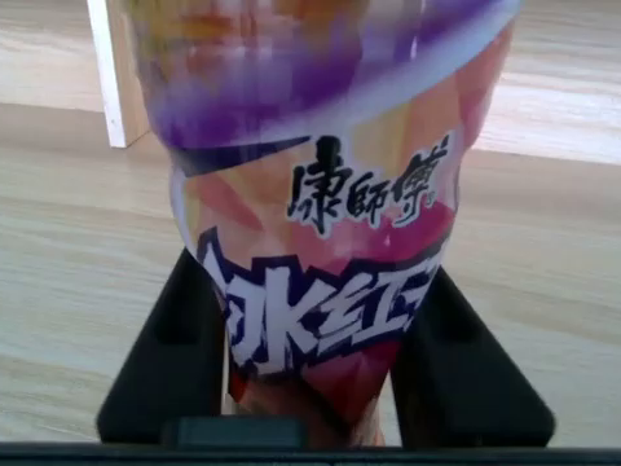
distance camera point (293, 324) It's roughly 0.08 m from the lens.
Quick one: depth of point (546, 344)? It's about 0.25 m away.
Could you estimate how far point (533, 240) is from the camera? The camera is 0.33 m from point (533, 240).
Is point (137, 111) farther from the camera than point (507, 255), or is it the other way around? Point (137, 111) is the farther one.
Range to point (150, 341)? Roughly 0.08 m from the viewpoint.
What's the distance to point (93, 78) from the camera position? It's 0.50 m away.
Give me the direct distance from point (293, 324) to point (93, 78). The distance is about 0.54 m.
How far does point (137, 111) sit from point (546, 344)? About 0.42 m.
